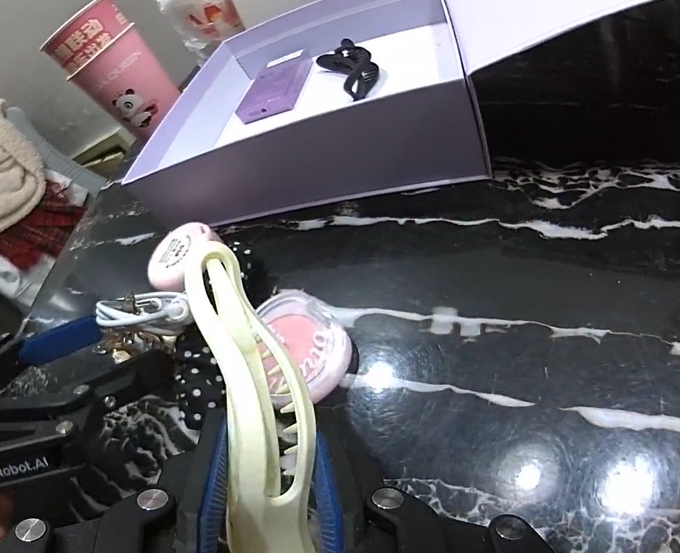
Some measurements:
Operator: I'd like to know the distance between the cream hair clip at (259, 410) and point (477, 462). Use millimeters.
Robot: Approximately 79 mm
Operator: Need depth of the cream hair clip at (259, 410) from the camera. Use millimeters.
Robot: Approximately 97 mm
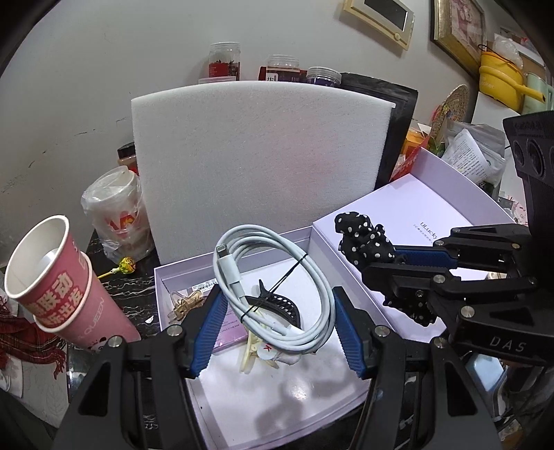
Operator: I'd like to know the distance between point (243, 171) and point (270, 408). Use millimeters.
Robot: Approximately 272 mm
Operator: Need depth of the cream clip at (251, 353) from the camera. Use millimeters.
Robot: Approximately 199 mm
